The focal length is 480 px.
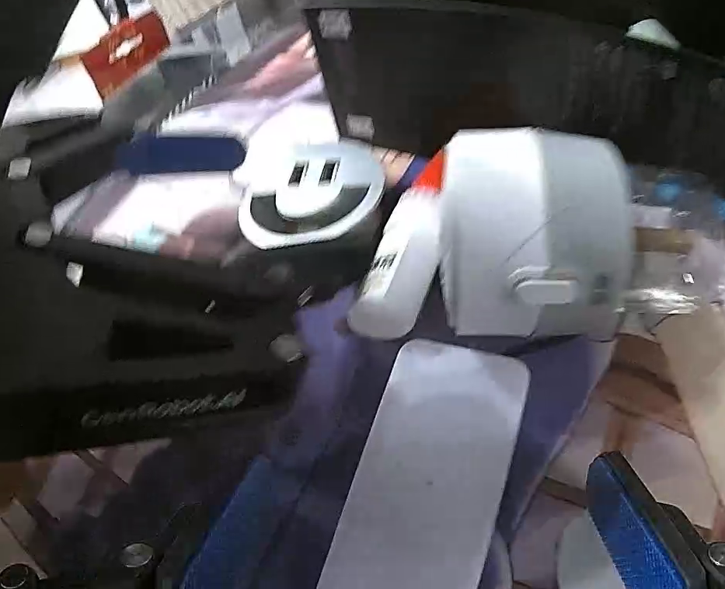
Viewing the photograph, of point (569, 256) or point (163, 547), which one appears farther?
point (569, 256)

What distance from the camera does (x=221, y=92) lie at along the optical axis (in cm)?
27.7

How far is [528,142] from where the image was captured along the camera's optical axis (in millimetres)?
106

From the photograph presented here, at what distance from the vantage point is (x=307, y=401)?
143 millimetres

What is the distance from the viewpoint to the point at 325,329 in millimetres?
157

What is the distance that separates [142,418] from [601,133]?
15.3 cm

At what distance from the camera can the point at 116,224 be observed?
0.223 metres

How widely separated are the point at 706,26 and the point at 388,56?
0.527 ft

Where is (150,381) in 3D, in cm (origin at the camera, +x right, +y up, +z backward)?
(-3.8, -1.5, -7.8)

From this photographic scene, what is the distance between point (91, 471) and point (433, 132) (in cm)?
18.2

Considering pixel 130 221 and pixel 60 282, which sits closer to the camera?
pixel 60 282

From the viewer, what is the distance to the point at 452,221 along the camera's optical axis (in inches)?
4.08

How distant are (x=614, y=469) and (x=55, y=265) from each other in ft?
0.416

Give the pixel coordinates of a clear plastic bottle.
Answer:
(679,231)

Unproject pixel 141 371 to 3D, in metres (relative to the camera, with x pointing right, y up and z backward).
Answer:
(-0.040, -0.013, -0.079)

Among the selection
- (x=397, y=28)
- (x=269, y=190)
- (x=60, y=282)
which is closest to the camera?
(x=60, y=282)

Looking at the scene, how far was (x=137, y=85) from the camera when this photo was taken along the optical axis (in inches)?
13.66

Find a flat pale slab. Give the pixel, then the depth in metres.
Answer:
(423, 496), 0.114 metres

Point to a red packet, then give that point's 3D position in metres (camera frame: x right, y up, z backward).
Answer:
(129,44), at (-0.681, 0.709, -1.101)

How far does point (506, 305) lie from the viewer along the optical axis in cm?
10.6
